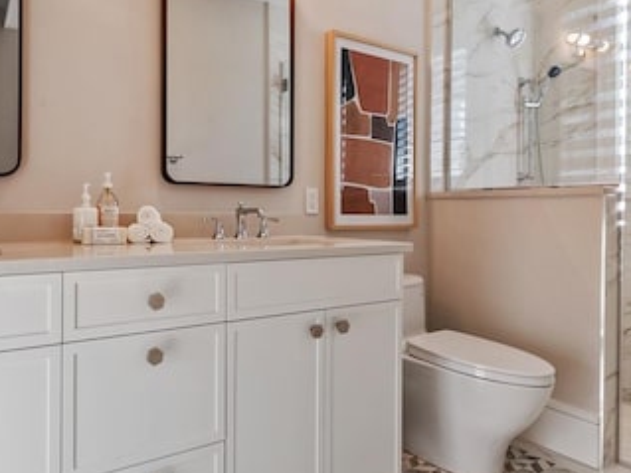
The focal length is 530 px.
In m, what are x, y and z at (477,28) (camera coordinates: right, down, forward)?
(0.76, -1.03, 2.75)

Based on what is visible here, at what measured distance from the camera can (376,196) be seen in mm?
2434

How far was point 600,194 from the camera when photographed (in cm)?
220

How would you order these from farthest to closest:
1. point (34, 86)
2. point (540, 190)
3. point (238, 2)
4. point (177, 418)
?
1. point (540, 190)
2. point (238, 2)
3. point (34, 86)
4. point (177, 418)

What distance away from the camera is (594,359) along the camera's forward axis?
7.37ft

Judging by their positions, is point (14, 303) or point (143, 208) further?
point (143, 208)

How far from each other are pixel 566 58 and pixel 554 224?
0.82m

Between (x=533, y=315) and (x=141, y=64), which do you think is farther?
(x=533, y=315)

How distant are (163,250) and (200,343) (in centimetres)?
25

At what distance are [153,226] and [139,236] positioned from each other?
5 cm

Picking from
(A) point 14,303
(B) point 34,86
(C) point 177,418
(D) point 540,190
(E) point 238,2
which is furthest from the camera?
(D) point 540,190

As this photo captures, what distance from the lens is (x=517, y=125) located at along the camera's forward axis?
8.95 feet

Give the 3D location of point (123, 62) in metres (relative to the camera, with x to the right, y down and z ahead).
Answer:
(-0.63, -0.57, 1.59)

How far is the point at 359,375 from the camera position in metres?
1.61

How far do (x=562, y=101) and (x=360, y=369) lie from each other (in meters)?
1.70

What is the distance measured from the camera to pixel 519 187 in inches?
100

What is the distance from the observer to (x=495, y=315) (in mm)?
2534

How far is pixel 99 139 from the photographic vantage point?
5.09 ft

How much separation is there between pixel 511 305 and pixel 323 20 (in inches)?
56.9

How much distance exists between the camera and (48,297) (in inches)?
38.0

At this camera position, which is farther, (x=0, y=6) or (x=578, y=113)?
(x=578, y=113)

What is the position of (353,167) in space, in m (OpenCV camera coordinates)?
(0.14, -0.30, 2.32)

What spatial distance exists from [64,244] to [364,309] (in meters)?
0.90
